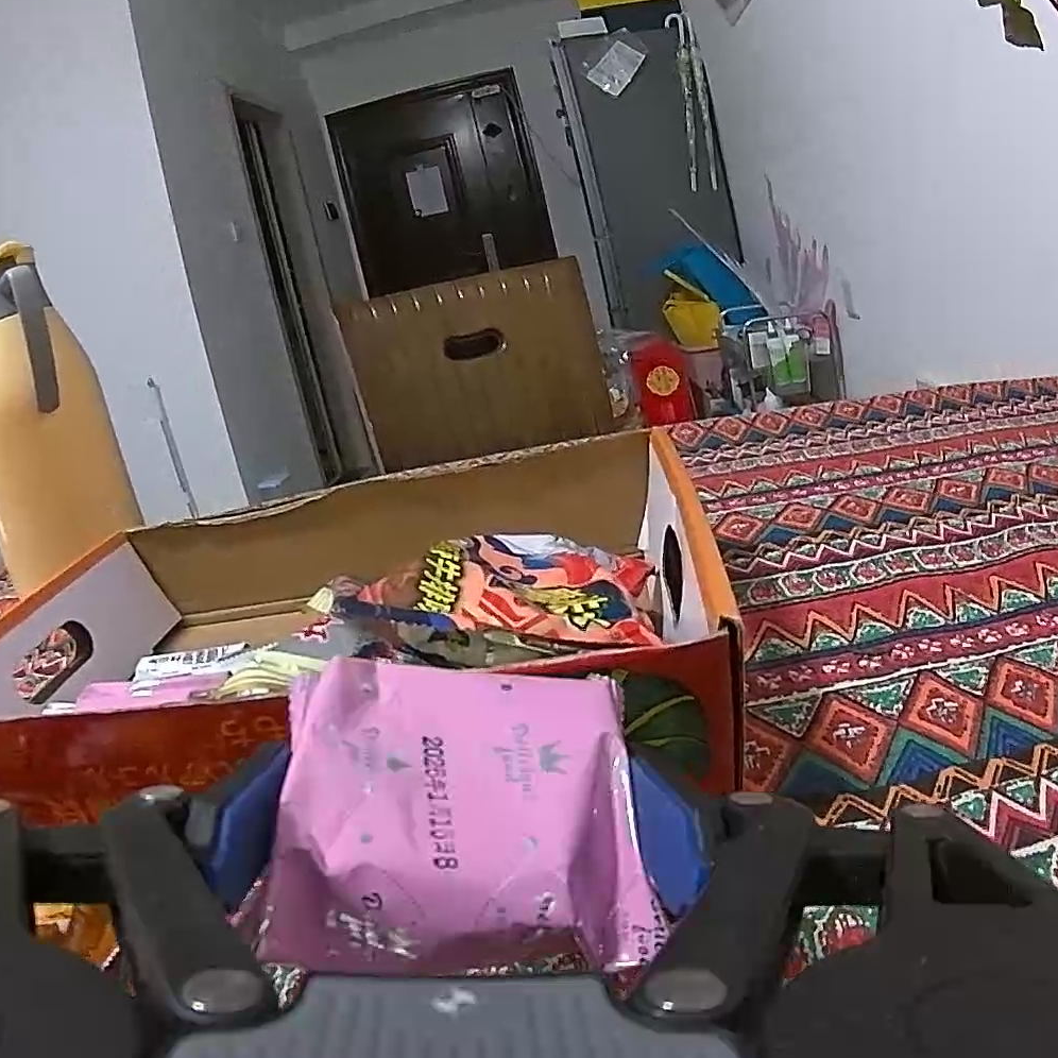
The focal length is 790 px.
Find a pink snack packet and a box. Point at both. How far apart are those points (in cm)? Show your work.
Pink snack packet: at (457, 824), depth ≈ 11.2 cm
Box: at (481, 363), depth ≈ 116.0 cm
Offset in the image plane ≈ 35.2 cm
Depth offset = 116.0 - 11.2 = 104.8 cm
Straight-line distance = √(offset in the image plane² + depth offset²) = √(35.2² + 104.8²) = 110.6 cm
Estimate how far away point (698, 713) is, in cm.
19.5
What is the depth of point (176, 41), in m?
2.529
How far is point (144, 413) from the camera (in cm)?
277.5
